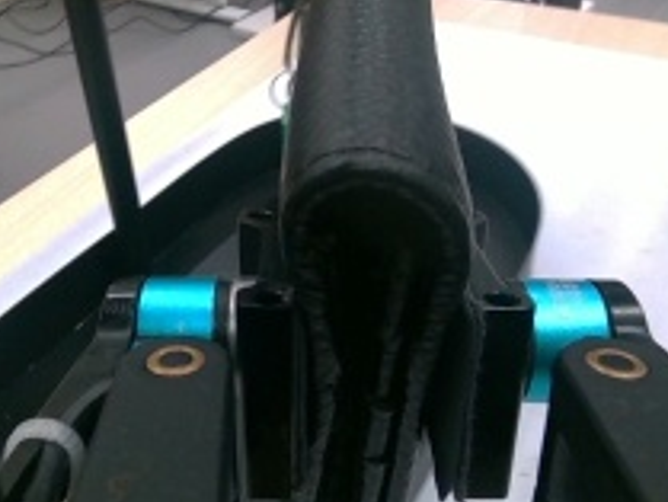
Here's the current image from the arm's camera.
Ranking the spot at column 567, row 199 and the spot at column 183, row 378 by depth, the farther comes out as the spot at column 567, row 199.
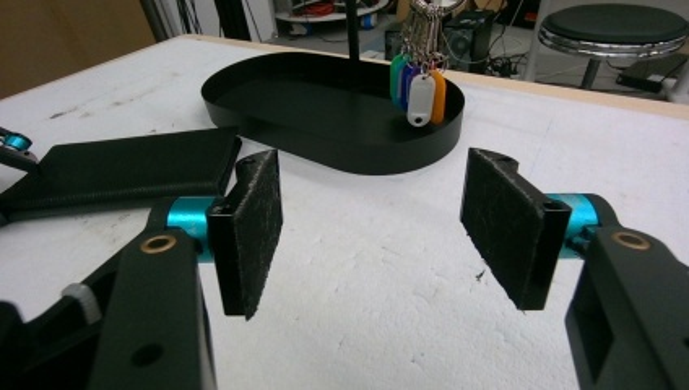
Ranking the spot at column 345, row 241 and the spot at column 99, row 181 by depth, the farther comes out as the spot at column 99, row 181.
